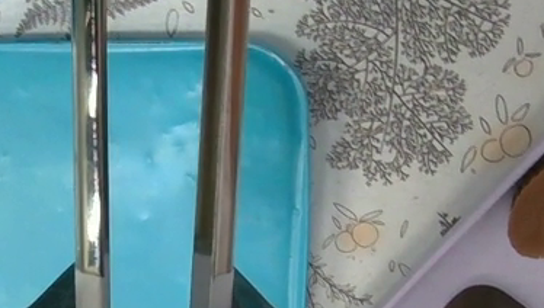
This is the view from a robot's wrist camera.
Q1. Check: the spot at pixel 32,154 nearer than 0.4 meters to camera? True or false?
A1. true

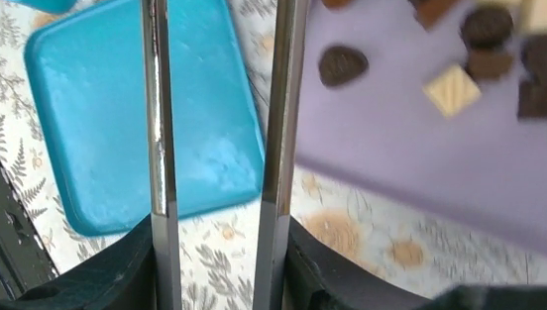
Q2. Check: the spot at pixel 326,71 nearer than 0.14 meters to camera? True or false?
A2. false

